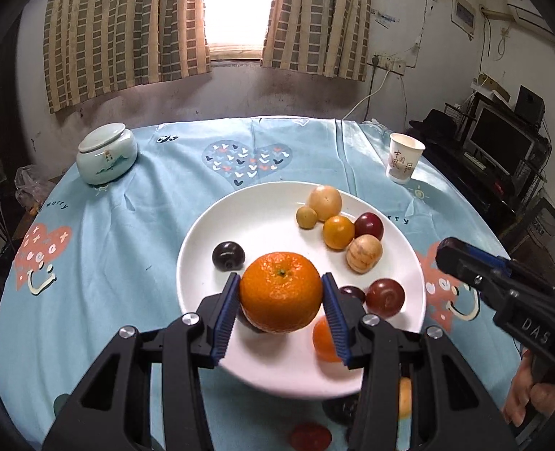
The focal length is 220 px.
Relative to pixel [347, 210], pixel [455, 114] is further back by 23.6 in.
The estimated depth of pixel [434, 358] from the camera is 2.0 in.
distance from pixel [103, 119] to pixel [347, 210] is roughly 45.6 in
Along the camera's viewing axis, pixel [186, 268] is 7.6 in out.
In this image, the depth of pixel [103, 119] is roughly 29.2 in.
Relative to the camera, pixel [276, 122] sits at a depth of 19.7 in.
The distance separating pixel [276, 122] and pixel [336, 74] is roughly 19.2 in.
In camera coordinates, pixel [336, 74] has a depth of 28.6 in.
